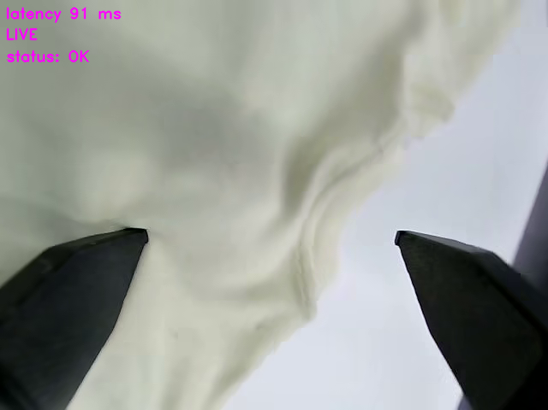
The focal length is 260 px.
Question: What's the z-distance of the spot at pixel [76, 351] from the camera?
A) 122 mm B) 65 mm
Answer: B

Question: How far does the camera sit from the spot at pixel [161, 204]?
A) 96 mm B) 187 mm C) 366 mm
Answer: A

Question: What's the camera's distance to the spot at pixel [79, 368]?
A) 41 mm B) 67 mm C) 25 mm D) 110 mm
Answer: B

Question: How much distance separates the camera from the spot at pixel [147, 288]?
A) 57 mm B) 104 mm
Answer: B

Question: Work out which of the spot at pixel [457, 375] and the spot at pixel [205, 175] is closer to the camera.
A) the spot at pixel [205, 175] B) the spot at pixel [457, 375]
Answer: B

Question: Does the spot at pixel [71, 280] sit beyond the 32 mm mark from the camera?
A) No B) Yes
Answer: B

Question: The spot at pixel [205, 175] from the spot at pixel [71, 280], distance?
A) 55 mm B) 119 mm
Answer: A

